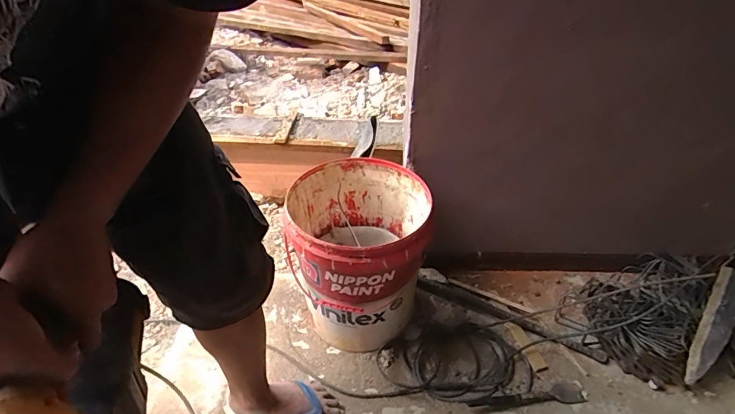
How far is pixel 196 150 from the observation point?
519 millimetres

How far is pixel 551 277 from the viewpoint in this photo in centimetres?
122.8

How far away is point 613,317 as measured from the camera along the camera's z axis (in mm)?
1068

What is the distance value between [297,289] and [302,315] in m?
0.091

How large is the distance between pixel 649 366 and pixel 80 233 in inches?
46.01

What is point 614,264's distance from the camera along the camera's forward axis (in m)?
1.201

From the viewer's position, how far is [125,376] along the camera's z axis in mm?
434

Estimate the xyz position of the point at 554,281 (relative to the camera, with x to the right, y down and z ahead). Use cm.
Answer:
(55.2, 22.0, 121.9)

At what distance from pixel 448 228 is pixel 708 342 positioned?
72.3 cm

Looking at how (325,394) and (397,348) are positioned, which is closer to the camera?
(325,394)

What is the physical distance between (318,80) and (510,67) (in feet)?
4.217

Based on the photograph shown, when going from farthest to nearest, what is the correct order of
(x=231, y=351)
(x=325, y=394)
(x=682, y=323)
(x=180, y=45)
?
(x=682, y=323) > (x=325, y=394) > (x=231, y=351) > (x=180, y=45)

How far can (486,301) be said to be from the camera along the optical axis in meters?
1.154

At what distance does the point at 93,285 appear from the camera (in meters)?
0.396

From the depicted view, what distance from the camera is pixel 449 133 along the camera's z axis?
129.8 cm

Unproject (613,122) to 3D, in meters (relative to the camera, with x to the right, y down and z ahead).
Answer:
(0.538, -0.184, 0.914)

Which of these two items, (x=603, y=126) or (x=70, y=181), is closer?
(x=70, y=181)

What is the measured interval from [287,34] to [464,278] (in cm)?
191.6

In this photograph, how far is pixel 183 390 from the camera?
92.5 cm

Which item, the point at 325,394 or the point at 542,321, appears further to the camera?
the point at 542,321

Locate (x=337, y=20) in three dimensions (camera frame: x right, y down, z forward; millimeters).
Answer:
(-169, -1087, 2524)

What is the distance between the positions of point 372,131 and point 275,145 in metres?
0.386

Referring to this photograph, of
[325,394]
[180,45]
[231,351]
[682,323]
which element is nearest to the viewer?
[180,45]
